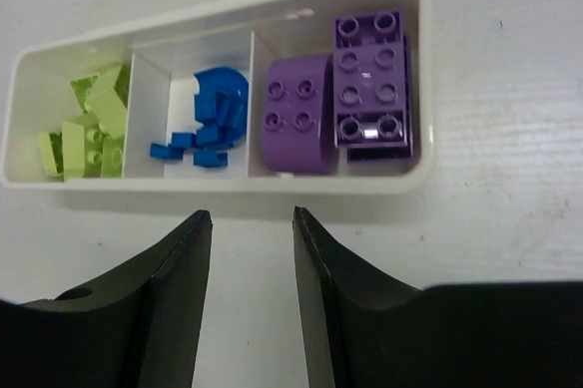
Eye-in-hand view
How far away is the purple lego located at (297,143) from the hand's fingertips? (Unit: cm) Leave out the unit.
=> 5.6
How close are the fingertips to the white tray located at (247,31), distance-wise? (Unit: cm) Leave out the unit.
=> 11.4
Would lining up on the purple brick located at (375,28) mean heading right?
=> Yes.
Is the tiny blue brick located at (162,153) on the gripper's right or left side?
=> left
What distance along the pointing axis separates the jaws from the tiny blue brick located at (162,153)? (Unit: cm) Leave out the unit.
=> 9.2
